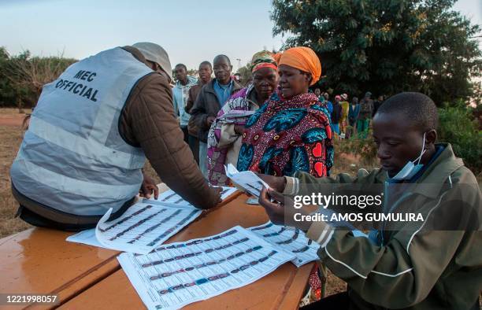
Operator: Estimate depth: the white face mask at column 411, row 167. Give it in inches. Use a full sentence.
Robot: The range from the camera to the white face mask at column 411, row 167 is 61.0 inches.
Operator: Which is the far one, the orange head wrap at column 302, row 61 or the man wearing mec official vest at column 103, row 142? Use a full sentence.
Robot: Between the orange head wrap at column 302, row 61 and the man wearing mec official vest at column 103, row 142, the more distant from the lens is the orange head wrap.
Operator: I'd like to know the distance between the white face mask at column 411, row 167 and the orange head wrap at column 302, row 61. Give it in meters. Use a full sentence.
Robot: From the white face mask at column 411, row 167 to the orange head wrap at column 302, row 61 it is 0.950 meters.
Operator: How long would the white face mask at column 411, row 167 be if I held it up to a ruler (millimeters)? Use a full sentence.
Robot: From one end to the other, the white face mask at column 411, row 167 is roughly 180 millimeters.
